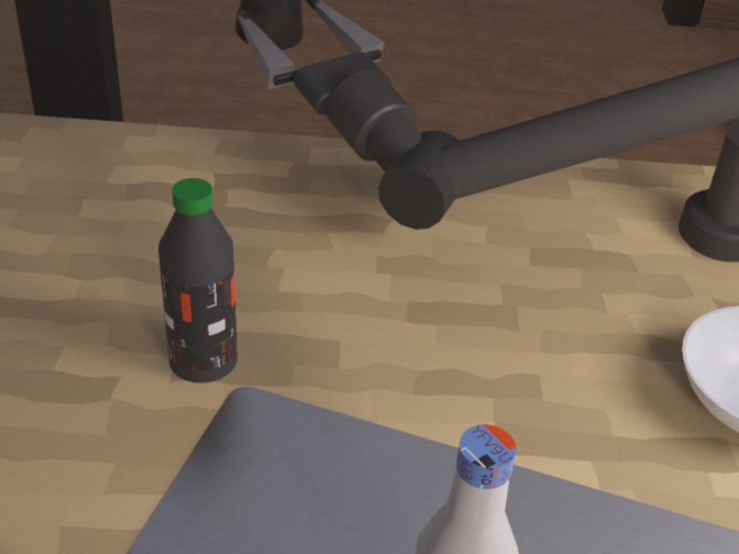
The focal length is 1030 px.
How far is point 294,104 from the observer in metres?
2.65

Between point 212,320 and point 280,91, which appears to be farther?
point 280,91

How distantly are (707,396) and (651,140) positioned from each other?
0.25m

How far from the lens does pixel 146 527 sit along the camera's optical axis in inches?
30.19

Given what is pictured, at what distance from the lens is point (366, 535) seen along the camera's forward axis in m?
0.77

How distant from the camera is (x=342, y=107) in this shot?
1030mm

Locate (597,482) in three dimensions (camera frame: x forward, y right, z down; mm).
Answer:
(821, 183, 164)

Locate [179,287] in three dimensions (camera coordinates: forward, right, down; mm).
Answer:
(815, -148, 8)

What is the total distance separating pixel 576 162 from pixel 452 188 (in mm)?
119

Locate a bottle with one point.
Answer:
(198, 287)

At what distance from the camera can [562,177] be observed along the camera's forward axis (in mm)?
1152

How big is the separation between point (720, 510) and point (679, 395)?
4.91 inches

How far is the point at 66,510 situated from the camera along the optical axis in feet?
2.54

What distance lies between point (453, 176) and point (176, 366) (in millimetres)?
309

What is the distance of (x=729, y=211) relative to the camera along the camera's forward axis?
1.03 m

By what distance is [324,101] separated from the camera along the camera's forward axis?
3.437 feet
